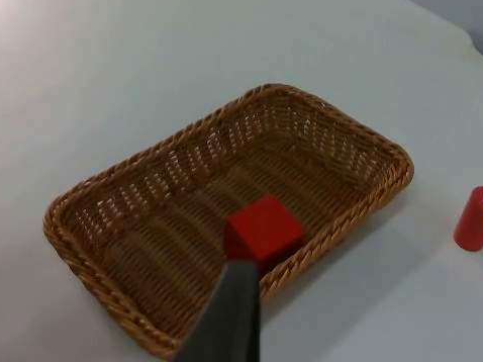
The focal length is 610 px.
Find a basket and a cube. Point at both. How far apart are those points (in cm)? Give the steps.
Basket: at (132, 170), depth ~ 55.8 cm
Cube: at (263, 231), depth ~ 50.2 cm
Offset across the image ~ 12.6 cm
Depth offset = 55.8 - 50.2 = 5.6 cm
Distance = sqrt(offset across the image**2 + depth offset**2) = sqrt(12.6**2 + 5.6**2) = 13.8 cm
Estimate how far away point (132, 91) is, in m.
0.727
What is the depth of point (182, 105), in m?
0.713
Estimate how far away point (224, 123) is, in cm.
62.0
